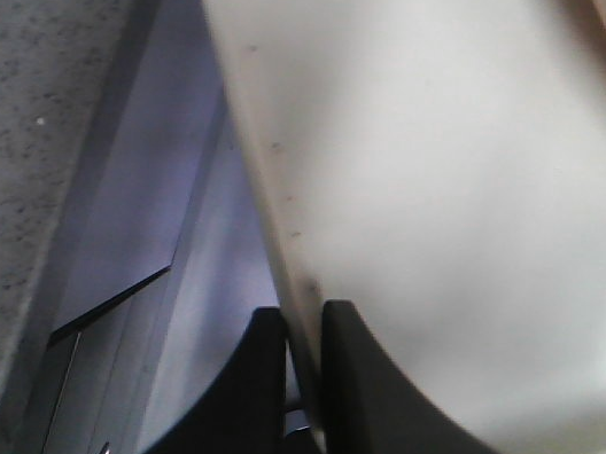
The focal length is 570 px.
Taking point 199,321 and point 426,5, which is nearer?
point 426,5

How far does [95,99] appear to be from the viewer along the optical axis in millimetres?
208

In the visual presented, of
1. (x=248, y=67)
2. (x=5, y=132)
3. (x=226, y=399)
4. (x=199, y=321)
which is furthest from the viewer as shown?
(x=199, y=321)

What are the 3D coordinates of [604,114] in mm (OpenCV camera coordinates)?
(77, -29, 146)

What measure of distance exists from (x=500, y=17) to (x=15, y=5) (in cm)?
16.8

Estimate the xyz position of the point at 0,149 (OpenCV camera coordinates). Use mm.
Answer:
(-107, -27, 201)

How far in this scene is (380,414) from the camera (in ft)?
0.257

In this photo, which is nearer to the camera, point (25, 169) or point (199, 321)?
point (25, 169)

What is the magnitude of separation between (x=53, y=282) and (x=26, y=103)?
0.220ft

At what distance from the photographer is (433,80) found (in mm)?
140

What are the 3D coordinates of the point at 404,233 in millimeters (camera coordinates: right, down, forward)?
(24, 2, 138)

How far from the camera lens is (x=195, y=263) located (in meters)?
0.998

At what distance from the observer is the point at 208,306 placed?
38.87 inches

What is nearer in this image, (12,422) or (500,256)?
(500,256)

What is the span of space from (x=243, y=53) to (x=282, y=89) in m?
0.013

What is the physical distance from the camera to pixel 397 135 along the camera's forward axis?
13.9 cm

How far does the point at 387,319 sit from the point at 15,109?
153mm

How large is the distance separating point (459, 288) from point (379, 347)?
0.154 feet

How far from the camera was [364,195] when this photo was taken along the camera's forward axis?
137 mm

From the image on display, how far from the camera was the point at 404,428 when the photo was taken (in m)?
0.075

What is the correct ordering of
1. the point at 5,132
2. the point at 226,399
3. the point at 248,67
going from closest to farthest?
the point at 226,399, the point at 248,67, the point at 5,132

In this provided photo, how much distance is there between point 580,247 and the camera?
0.469 ft

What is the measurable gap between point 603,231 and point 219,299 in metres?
0.880
